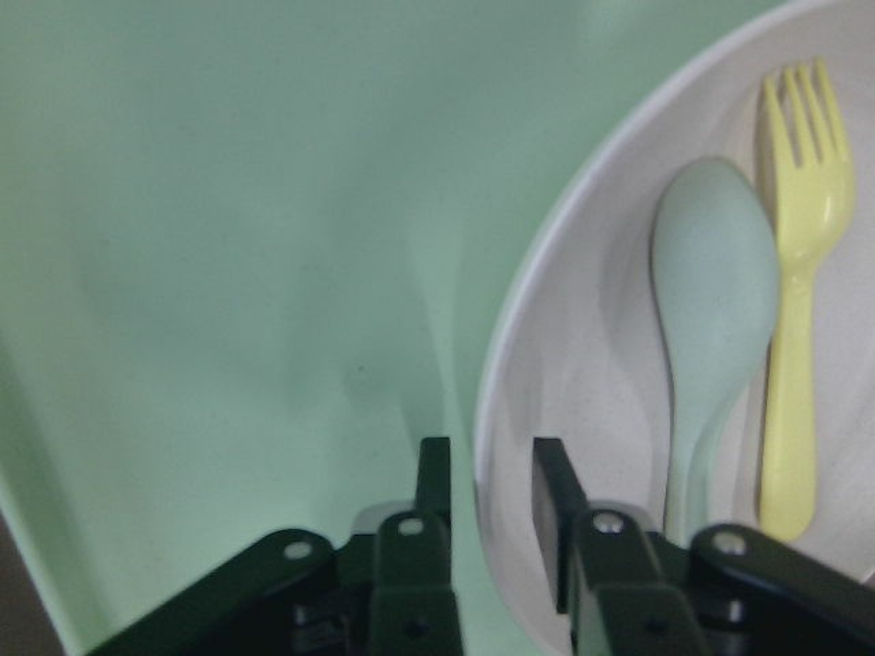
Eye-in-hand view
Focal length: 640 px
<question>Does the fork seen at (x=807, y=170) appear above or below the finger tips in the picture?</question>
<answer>above</answer>
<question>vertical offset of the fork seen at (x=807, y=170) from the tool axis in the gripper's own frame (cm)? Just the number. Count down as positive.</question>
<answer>-7.6</answer>
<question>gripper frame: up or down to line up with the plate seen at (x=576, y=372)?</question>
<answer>up</answer>
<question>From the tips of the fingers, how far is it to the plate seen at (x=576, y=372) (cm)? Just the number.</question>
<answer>3.9</answer>
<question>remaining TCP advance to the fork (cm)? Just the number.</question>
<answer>2.7</answer>
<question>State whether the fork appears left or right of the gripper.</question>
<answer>right</answer>
